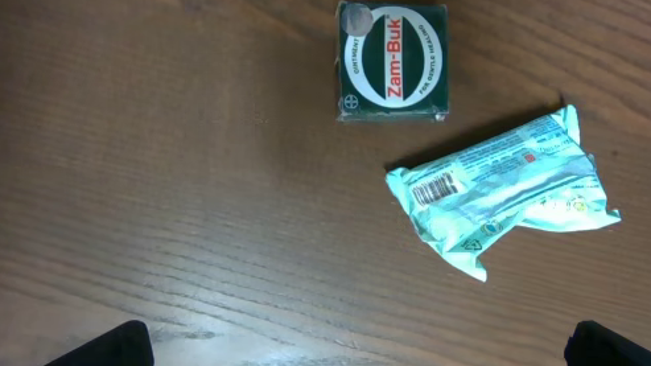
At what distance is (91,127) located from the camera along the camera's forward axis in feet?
0.828

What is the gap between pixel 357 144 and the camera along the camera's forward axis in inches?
10.30

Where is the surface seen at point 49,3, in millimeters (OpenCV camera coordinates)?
(-153, -100, 251)

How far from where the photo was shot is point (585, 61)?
10.66 inches

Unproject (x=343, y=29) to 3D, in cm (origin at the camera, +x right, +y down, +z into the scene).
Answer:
(1.1, -8.4, 23.7)

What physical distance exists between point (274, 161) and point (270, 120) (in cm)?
2.4

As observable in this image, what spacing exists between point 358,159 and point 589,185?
0.133 metres

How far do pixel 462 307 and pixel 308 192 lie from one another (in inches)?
4.83

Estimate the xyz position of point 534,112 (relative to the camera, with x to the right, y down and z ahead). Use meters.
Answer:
(0.135, -0.045, 0.269)

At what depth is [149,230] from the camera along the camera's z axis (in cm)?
25.4

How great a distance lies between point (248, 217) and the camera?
10.15 inches

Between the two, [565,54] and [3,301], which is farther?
[565,54]

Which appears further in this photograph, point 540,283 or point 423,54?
point 540,283

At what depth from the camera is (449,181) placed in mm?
239

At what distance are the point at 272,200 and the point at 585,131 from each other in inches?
8.19

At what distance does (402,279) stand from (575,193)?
0.368ft

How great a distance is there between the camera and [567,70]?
27.0cm

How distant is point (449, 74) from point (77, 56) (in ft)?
0.713

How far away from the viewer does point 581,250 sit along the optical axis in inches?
10.67

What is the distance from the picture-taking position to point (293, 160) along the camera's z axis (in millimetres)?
259
